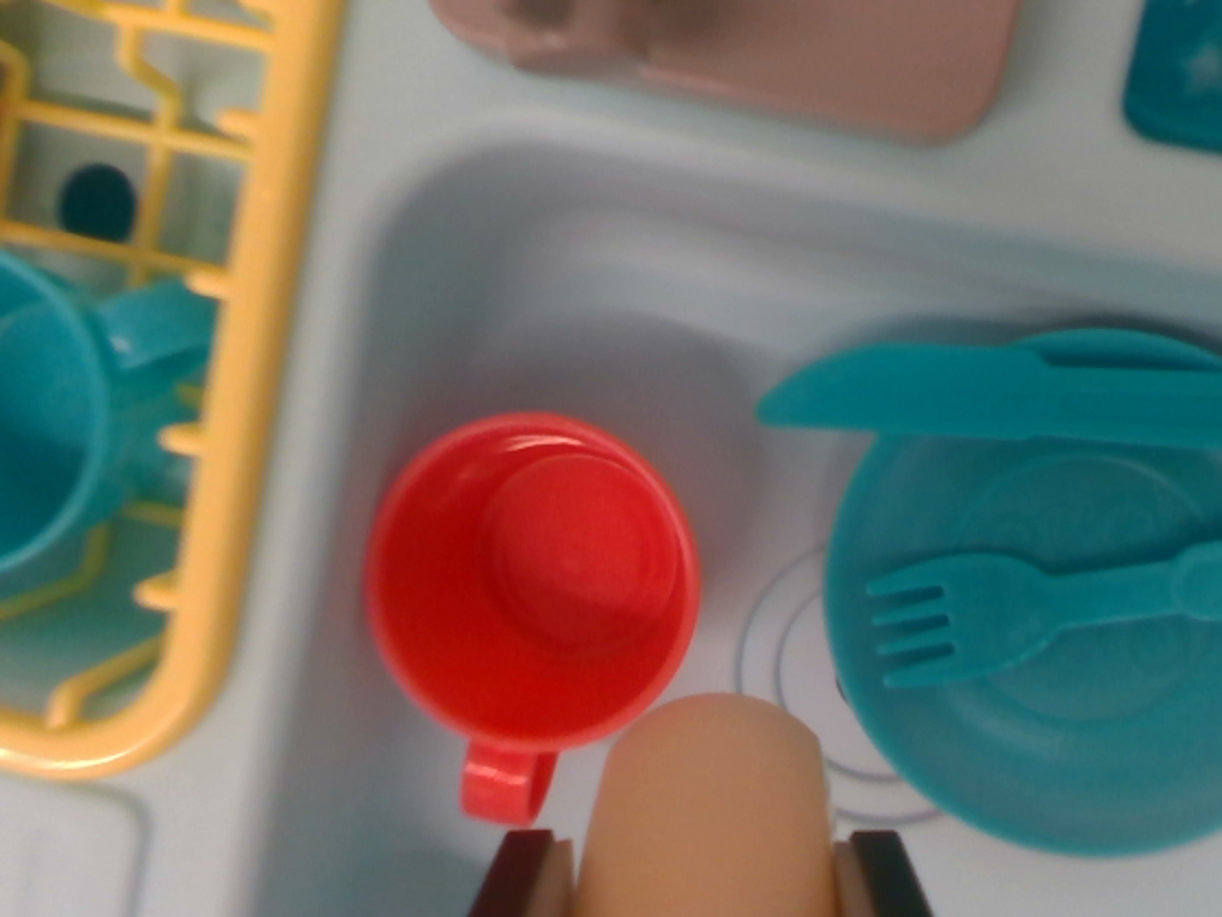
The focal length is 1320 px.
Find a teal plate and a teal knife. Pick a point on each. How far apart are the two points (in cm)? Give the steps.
Teal plate: at (1135, 737), depth ≈ 25.4 cm
Teal knife: at (918, 388), depth ≈ 24.9 cm
Gap in the image plane ≈ 7.8 cm
Depth gap = 25.4 − 24.9 = 0.5 cm
Distance = √(gap in the image plane² + depth gap²) = √(7.8² + 0.5²) = 7.8 cm
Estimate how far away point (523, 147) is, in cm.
21.2
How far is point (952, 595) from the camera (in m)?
0.26
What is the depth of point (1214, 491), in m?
0.25
